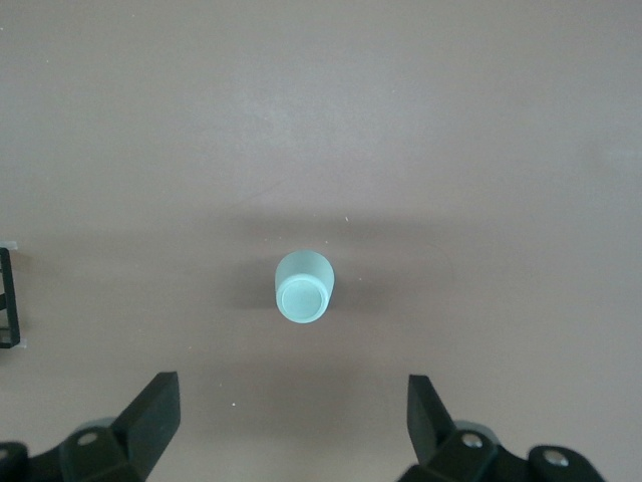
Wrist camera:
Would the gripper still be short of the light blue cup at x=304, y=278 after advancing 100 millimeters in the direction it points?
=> Yes.
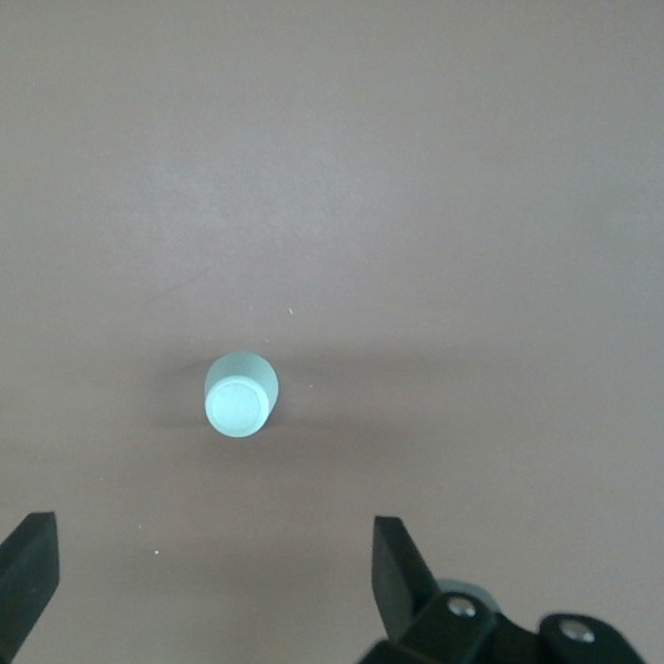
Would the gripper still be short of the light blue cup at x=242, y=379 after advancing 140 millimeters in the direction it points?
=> Yes.
